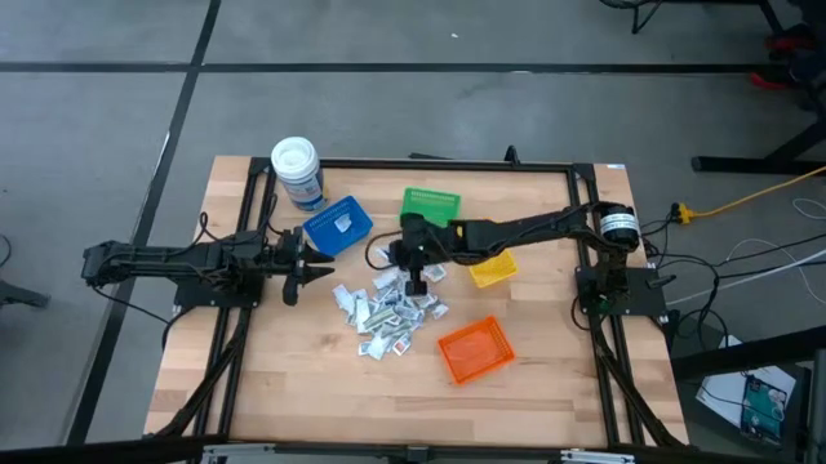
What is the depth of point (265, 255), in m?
0.887
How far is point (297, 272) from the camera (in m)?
0.888
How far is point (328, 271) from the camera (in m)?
0.925
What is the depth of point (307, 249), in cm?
92.7
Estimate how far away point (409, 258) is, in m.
0.854
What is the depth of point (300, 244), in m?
0.950
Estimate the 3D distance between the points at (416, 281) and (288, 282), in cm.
27.0
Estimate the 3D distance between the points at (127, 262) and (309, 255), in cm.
35.8
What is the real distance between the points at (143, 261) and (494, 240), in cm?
70.3
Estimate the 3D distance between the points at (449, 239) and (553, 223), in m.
0.194
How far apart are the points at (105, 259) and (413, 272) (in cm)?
65.4
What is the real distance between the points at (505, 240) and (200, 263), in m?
0.619
